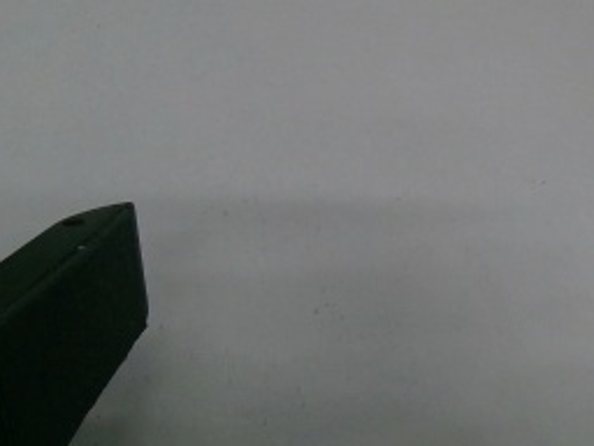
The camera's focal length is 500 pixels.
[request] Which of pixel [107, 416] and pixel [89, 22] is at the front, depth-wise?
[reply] pixel [107, 416]
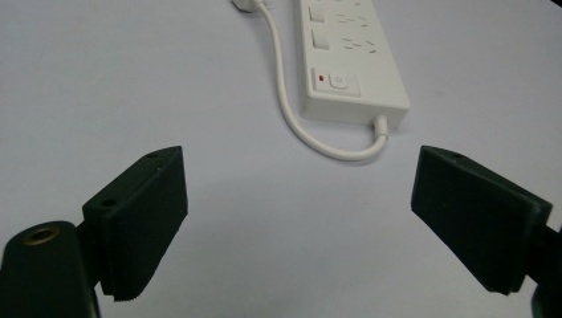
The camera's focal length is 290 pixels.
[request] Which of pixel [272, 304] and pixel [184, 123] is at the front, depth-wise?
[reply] pixel [272, 304]
